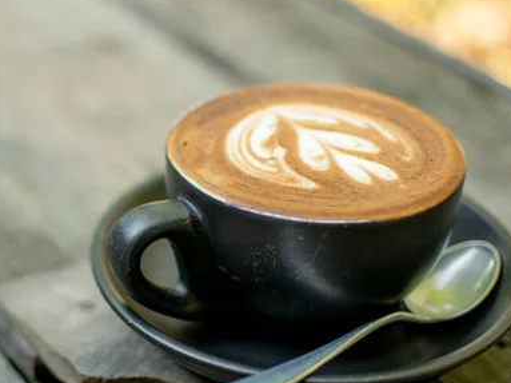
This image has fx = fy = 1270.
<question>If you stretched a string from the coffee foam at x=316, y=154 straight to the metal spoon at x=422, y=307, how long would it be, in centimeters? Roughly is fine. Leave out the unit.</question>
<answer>7</answer>
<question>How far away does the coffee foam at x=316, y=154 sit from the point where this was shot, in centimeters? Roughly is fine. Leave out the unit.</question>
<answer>43</answer>
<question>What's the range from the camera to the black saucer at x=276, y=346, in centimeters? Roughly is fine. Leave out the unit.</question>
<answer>43</answer>
